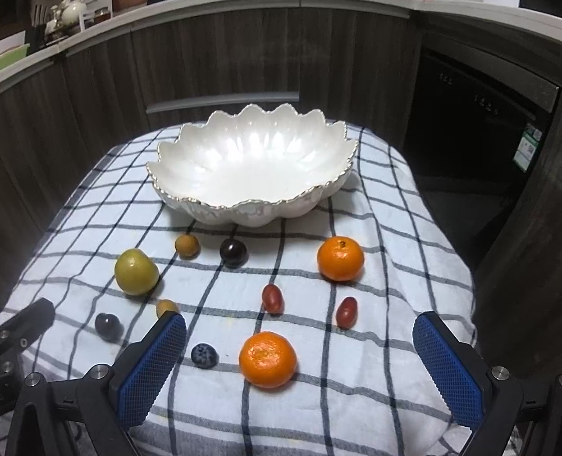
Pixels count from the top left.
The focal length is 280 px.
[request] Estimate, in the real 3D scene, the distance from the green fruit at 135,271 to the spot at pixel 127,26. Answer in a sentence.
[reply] The 3D distance between the green fruit at 135,271 and the spot at pixel 127,26 comes to 95.4 centimeters.
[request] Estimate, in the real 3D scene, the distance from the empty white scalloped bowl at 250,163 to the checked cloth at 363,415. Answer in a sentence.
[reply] The 3D distance between the empty white scalloped bowl at 250,163 and the checked cloth at 363,415 comes to 38.1 centimeters.
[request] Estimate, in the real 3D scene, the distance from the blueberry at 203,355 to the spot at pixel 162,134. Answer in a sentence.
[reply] The 3D distance between the blueberry at 203,355 and the spot at pixel 162,134 comes to 50.9 centimeters.
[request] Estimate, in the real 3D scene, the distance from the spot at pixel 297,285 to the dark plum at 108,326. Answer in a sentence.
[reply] The 3D distance between the spot at pixel 297,285 and the dark plum at 108,326 comes to 19.3 centimeters.
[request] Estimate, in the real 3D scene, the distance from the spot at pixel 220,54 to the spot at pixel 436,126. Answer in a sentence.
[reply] The 3D distance between the spot at pixel 220,54 and the spot at pixel 436,126 comes to 72.6 centimeters.
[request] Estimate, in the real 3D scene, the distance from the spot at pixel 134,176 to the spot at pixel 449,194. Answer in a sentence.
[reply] The 3D distance between the spot at pixel 134,176 and the spot at pixel 449,194 comes to 74.6 centimeters.
